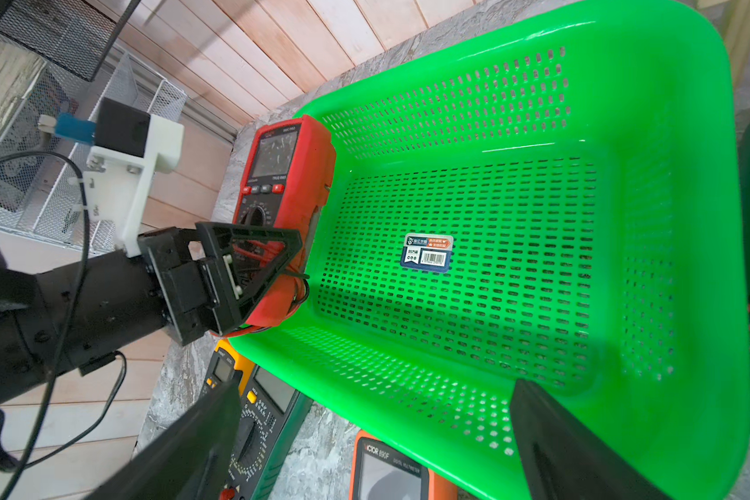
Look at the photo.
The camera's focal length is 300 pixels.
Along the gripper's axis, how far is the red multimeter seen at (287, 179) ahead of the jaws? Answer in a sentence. I'd say 19 centimetres.
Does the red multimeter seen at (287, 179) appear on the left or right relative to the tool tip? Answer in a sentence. It's left for the red multimeter seen at (287, 179).
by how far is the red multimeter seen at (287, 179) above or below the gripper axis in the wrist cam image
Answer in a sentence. Offset is 1 centimetre up.
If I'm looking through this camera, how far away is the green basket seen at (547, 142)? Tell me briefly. 27 centimetres.
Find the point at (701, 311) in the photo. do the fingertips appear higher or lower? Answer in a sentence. In the photo, the fingertips appear lower than the point at (701, 311).
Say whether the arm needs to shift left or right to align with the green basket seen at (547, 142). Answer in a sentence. That's right.
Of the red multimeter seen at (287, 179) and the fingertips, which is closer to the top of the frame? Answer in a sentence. The red multimeter seen at (287, 179) is nearer the top of the frame than the fingertips.
